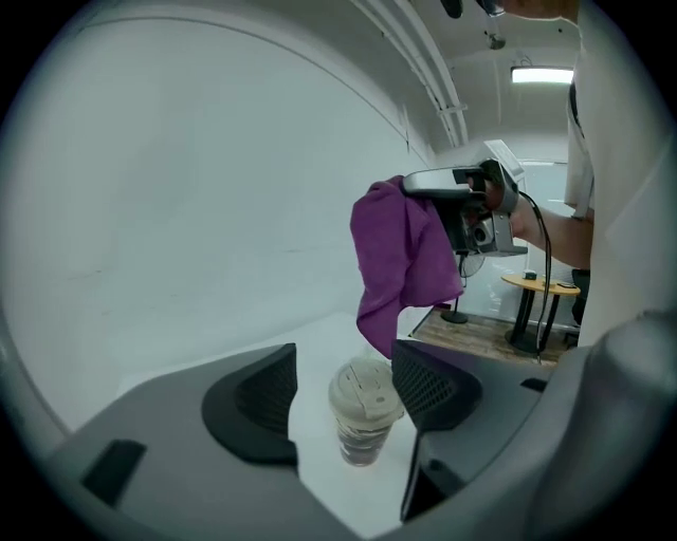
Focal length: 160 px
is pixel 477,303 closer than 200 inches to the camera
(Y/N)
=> Y
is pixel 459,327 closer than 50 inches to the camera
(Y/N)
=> N
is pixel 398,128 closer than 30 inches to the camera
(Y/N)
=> N
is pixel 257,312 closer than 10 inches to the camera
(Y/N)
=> N
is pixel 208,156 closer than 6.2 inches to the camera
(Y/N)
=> N
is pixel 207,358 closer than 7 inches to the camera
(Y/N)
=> N
